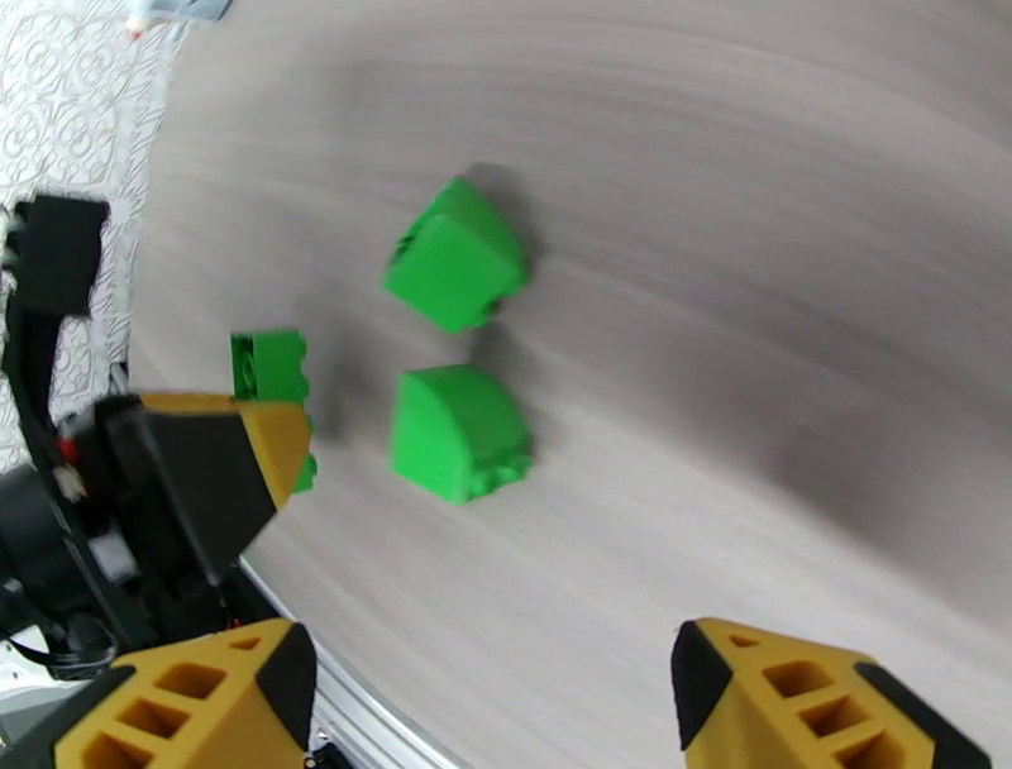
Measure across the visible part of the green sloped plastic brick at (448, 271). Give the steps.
Physical span ≈ 3.8 cm
Opposite edges: (413, 307), (502, 219)
Span in the image = √((502 − 413)² + (307 − 219)²) = 125 px
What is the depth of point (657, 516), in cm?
14.4
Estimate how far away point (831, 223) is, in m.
0.107
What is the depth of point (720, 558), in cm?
13.4
